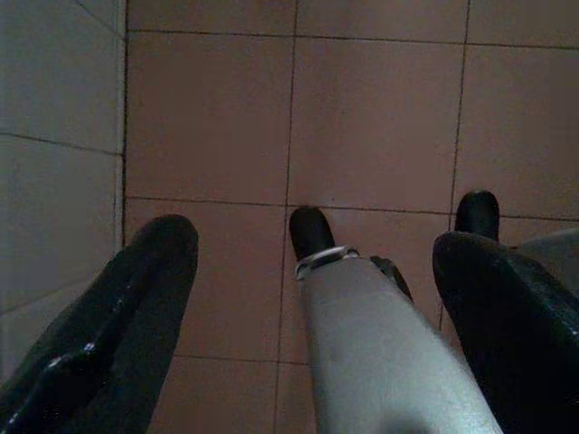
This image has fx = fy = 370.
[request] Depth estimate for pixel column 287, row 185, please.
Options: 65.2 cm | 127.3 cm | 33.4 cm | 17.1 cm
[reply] 65.2 cm
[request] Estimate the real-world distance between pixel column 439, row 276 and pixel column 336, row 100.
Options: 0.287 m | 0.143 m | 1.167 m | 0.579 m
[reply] 0.579 m
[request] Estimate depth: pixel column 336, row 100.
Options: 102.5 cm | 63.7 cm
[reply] 63.7 cm
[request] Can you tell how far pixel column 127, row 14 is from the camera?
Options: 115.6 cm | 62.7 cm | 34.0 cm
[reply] 62.7 cm
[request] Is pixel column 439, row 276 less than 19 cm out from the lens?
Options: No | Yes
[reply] Yes
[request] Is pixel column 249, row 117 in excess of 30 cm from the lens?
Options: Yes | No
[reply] Yes
